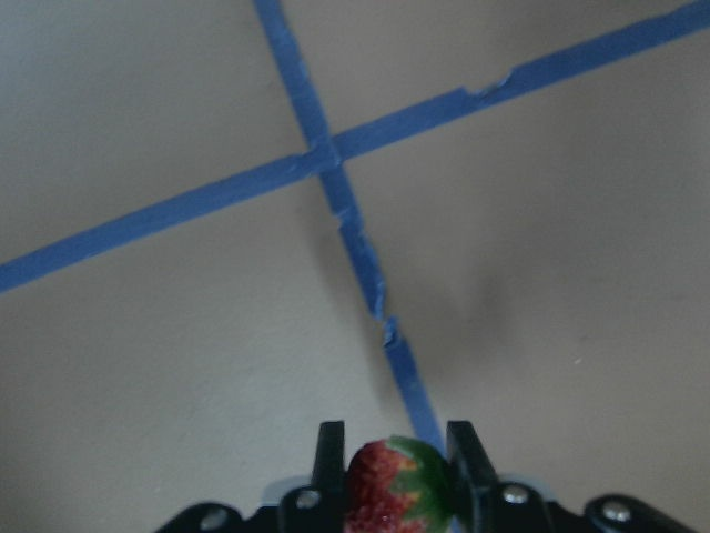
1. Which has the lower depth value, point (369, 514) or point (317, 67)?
point (369, 514)
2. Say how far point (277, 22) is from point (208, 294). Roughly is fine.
roughly 10 cm
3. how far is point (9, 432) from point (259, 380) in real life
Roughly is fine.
roughly 10 cm
